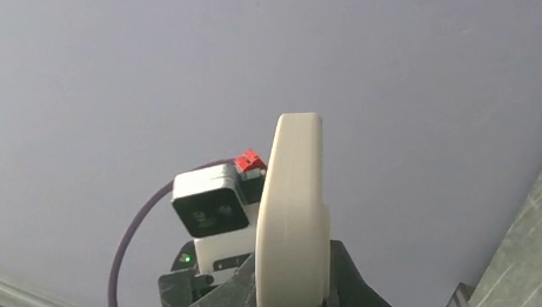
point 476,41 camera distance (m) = 0.693
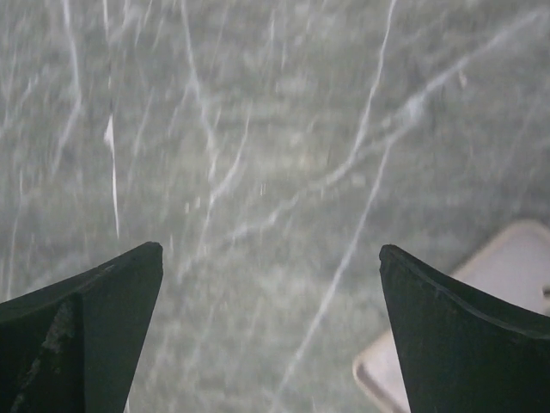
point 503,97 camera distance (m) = 0.208
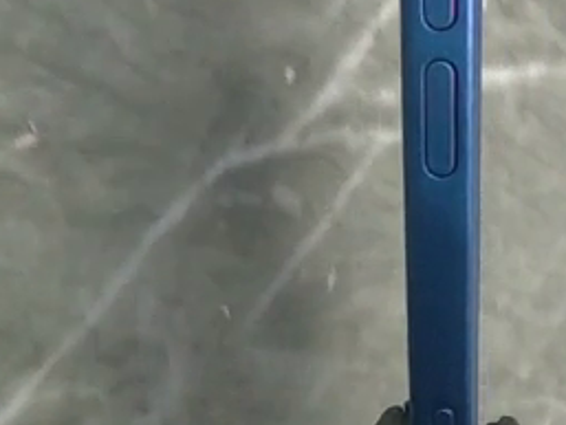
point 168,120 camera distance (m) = 0.221
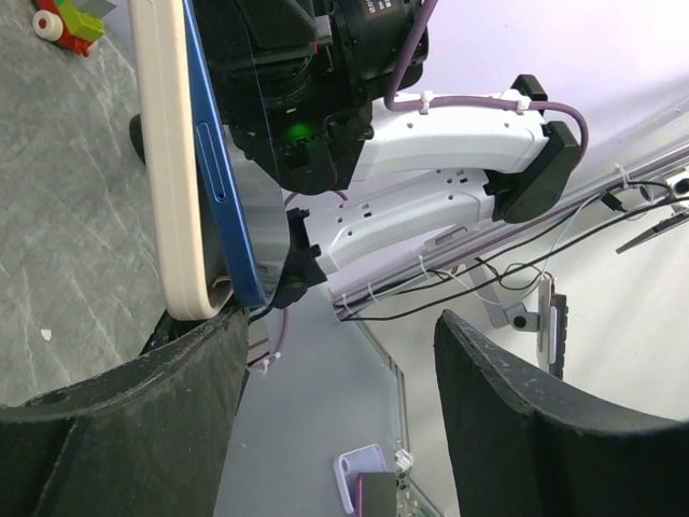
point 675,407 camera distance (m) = 1.324
